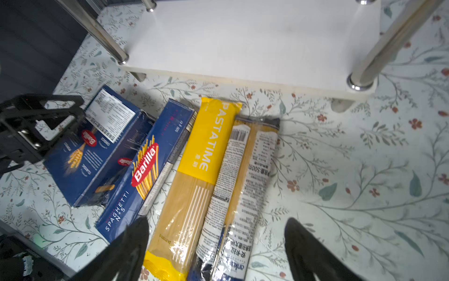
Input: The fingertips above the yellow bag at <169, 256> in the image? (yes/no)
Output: yes
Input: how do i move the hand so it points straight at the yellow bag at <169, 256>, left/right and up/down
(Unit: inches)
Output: left: 2.8 inches / down: 7.0 inches
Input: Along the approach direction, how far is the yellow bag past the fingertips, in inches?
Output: 3.2 inches
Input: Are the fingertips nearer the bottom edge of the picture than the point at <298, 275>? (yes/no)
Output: no
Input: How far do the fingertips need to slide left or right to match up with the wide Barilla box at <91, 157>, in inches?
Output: left: 8.9 inches
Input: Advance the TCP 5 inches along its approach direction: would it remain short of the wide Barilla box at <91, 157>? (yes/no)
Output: yes
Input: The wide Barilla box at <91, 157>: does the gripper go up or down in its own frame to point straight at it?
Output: down
